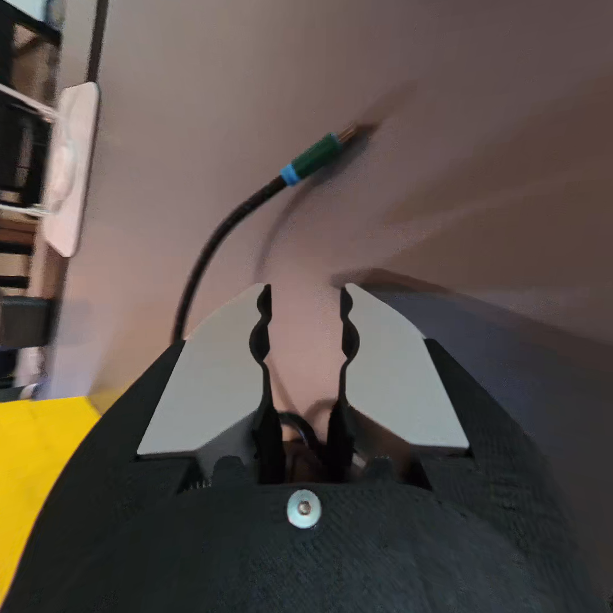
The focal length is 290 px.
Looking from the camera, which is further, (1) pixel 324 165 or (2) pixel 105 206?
(2) pixel 105 206

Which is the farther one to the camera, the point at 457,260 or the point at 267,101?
the point at 267,101

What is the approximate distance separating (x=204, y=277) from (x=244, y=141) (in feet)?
0.33

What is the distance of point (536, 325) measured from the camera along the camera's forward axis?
10.6 cm

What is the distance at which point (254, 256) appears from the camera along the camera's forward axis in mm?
194

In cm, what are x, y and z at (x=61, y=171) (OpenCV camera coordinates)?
(-34.7, -19.1, 41.2)

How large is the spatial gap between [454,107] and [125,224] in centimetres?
31.8

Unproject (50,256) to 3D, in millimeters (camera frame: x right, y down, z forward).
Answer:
(-415, -81, 470)

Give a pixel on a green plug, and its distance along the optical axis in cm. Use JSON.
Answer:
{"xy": [315, 158], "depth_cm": 15.3}

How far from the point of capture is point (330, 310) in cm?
15.8

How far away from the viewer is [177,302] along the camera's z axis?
0.810 feet

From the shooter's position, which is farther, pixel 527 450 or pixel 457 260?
pixel 457 260

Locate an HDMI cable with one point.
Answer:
[216,240]

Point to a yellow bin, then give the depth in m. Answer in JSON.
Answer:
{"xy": [7, 487], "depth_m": 0.216}

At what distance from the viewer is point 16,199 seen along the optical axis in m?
1.68

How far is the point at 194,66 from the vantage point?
241 millimetres

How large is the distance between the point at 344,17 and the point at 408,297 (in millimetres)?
155

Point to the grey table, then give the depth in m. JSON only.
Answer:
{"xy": [448, 113], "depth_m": 0.125}

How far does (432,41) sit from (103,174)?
0.38 m

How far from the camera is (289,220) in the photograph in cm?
17.7

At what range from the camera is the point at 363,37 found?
15.0cm
